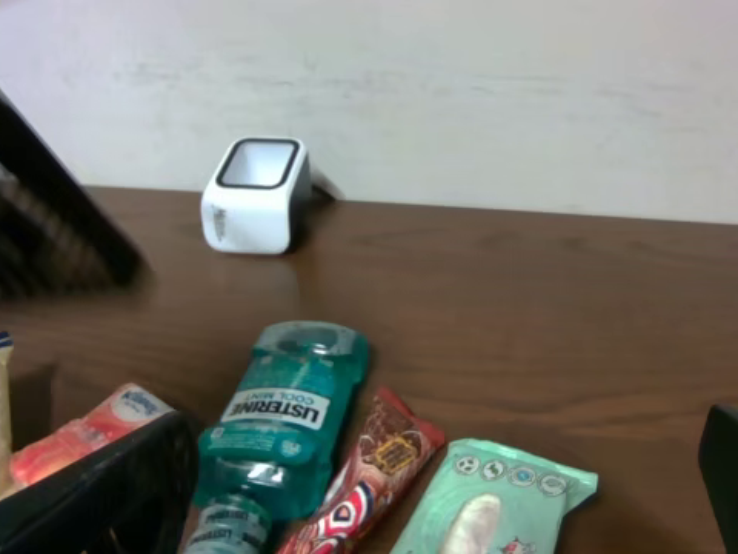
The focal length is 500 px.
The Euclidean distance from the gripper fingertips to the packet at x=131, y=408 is twenty-six centimetres.
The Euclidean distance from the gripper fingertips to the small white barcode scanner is forty-four centimetres.
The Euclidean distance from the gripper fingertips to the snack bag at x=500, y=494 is sixteen centimetres.
